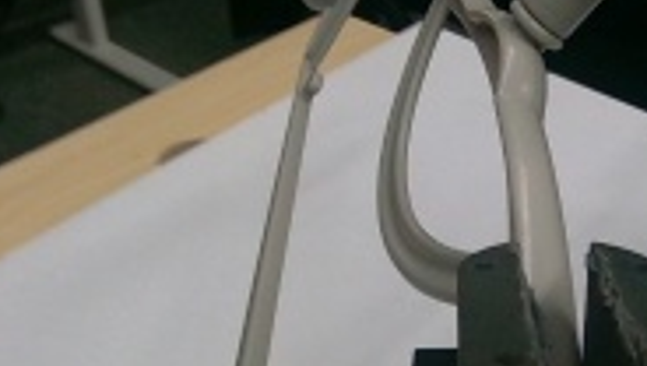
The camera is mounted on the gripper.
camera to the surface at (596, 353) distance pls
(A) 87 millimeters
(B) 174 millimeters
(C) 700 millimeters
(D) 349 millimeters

A

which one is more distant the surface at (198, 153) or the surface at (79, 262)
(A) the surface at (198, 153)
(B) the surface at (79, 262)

A

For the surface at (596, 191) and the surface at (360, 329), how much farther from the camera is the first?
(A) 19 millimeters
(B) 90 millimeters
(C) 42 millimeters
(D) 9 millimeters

B

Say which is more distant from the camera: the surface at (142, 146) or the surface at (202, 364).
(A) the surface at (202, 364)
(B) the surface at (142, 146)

B

